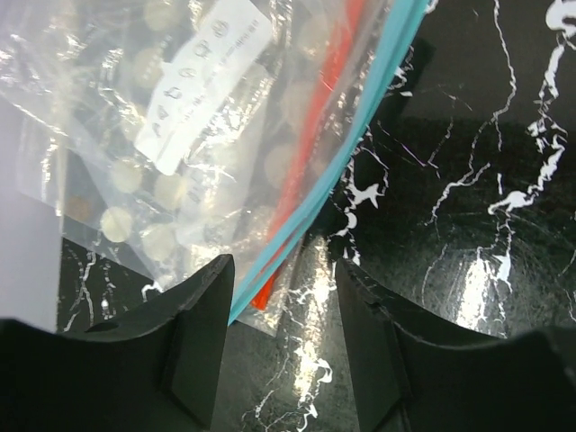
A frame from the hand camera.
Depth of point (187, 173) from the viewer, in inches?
About 10.0 inches from the camera.
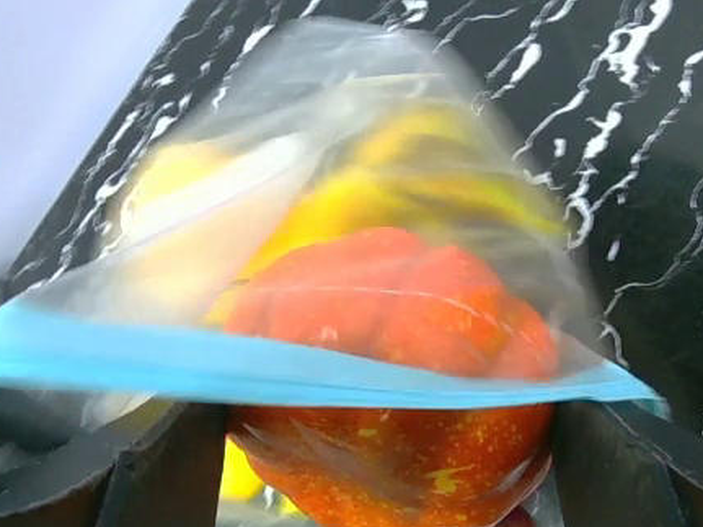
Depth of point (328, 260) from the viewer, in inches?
About 5.1 inches from the camera.
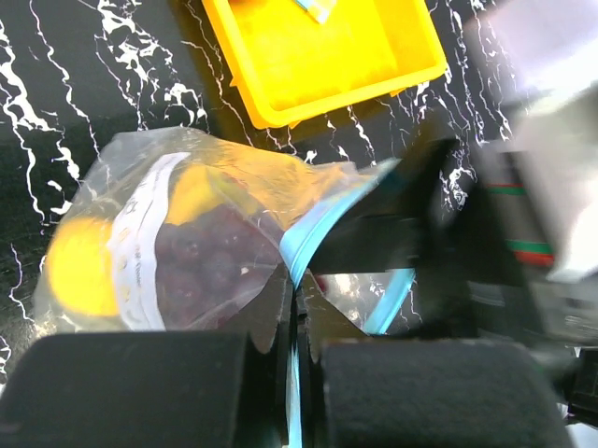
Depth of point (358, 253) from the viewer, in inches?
About 7.7 inches from the camera.
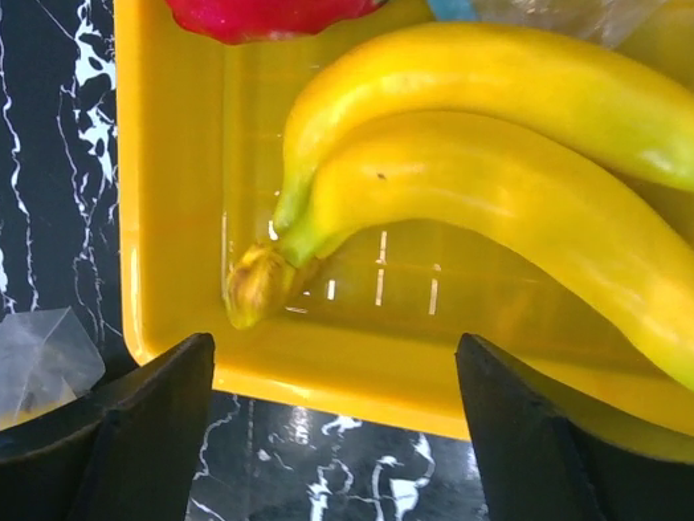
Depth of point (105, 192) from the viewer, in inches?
About 11.2 inches from the camera.
